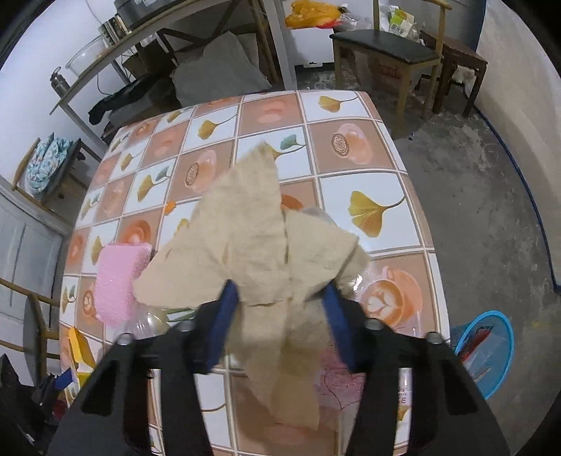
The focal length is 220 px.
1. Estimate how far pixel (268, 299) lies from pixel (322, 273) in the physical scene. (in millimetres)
32
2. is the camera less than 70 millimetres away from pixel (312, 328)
nope
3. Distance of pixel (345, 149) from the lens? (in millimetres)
236
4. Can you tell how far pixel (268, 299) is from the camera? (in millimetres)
113
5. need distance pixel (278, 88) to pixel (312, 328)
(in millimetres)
1397
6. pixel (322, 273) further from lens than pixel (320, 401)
nope
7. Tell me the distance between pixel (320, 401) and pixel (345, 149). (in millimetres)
264
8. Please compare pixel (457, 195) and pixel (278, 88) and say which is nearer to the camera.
pixel (457, 195)
